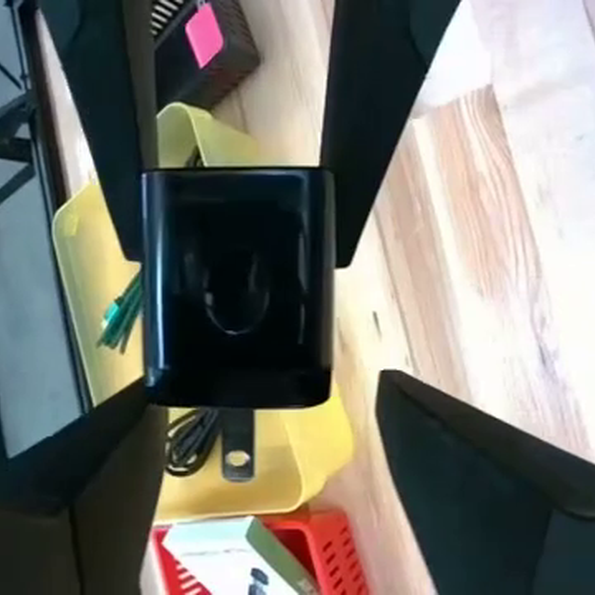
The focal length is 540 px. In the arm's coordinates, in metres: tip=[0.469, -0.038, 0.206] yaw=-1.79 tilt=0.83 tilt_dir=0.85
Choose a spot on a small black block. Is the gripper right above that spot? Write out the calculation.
Small black block: pixel (238, 283)
Going straight down, the gripper lands at: (547, 345)
Gap right in the picture ≈ 0.014 m (measured parallel to the ground, though from here the point appears left of the landing spot)
Gap up in the picture ≈ 0.021 m
Picture right, in the arm's axes = (cos(yaw), sin(yaw)) = (cos(-1.79), sin(-1.79)) = (-0.217, -0.976)
Picture up, in the arm's axes = (-sin(yaw), cos(yaw)) = (0.976, -0.217)
Move = gap right × picture right + gap up × picture up = 0.014 × (-0.217, -0.976) + 0.021 × (0.976, -0.217) = (0.017, -0.018) m
New position = tip + move = (0.469, -0.038) + (0.017, -0.018) = (0.486, -0.056) m
Length of the move = √(0.017² + (-0.018)²) = 0.025 m
Lined up (within 0.02 m)? 0.025 ≥ 0.02, so no
